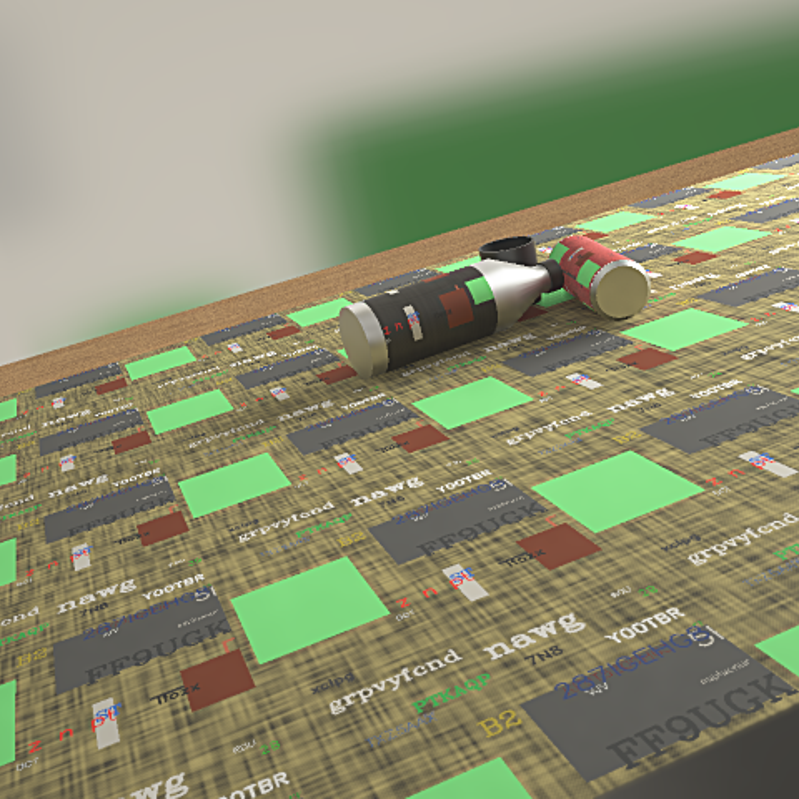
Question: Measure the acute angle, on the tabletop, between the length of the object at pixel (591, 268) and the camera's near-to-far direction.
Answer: 4 deg

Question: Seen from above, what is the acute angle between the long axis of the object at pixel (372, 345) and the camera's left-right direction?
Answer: 26 deg

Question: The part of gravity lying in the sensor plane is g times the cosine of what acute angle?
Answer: 21 deg

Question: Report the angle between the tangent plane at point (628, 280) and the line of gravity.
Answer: 0 deg

